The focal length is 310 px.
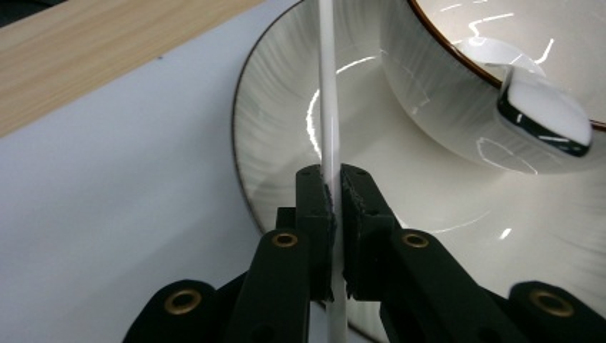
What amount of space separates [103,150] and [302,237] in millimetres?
124

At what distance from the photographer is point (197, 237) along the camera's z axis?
13.4cm

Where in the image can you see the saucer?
(279,143)

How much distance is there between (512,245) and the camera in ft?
0.449

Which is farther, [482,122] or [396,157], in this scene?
[396,157]

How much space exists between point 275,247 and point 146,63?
148 mm

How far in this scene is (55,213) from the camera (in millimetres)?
133

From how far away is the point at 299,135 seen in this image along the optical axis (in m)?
0.149

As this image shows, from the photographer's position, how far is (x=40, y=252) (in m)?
0.127

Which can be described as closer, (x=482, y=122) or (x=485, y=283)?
(x=482, y=122)

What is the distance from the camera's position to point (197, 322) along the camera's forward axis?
51 millimetres

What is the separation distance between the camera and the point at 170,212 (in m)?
0.138

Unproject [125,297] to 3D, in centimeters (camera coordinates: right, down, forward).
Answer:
(-7.1, 5.1, 12.3)

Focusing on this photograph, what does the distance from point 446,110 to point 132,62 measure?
0.177 metres

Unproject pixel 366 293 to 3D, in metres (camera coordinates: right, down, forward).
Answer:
(0.016, 0.031, 0.078)

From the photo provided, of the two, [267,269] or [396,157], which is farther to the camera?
[396,157]

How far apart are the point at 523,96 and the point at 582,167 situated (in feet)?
0.226

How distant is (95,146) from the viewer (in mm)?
146
